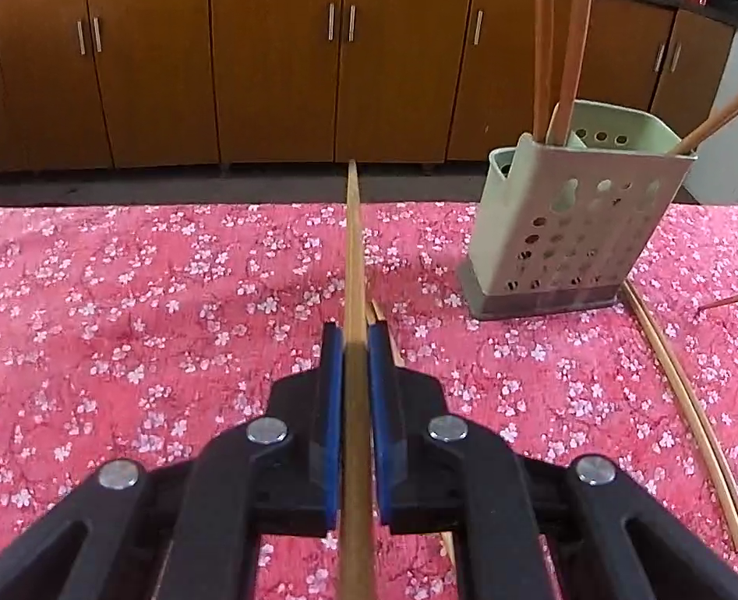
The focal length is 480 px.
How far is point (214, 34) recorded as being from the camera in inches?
45.88

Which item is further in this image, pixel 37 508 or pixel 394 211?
pixel 394 211

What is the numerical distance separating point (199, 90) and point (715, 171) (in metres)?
2.023

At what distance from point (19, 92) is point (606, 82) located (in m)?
2.037

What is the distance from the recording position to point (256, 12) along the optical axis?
113.5cm

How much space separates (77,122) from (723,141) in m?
2.463

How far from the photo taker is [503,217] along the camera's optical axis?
11.23 inches

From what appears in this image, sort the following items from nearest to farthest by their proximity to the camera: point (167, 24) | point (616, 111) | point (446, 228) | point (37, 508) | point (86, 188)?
point (37, 508)
point (616, 111)
point (446, 228)
point (167, 24)
point (86, 188)

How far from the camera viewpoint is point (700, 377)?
30.6 centimetres

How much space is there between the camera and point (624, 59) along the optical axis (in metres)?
1.348

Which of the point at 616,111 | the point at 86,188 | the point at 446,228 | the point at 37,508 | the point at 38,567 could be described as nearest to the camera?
the point at 38,567

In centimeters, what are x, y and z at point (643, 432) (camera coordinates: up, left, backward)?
(-9.5, -18.0, -27.4)

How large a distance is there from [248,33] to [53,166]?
871mm

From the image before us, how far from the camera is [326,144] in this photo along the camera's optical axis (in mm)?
1500

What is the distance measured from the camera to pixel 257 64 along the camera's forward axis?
125.8cm

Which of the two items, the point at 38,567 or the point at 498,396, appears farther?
the point at 498,396

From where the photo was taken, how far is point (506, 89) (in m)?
1.416

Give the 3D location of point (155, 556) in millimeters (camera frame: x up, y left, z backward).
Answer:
(-40, 31, -59)

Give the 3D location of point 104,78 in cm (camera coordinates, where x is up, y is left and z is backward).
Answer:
(65.6, 82.3, -119.9)

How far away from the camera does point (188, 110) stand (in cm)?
133.4

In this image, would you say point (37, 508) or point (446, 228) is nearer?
point (37, 508)

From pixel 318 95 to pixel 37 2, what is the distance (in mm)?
961

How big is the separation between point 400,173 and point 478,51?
20.10 inches
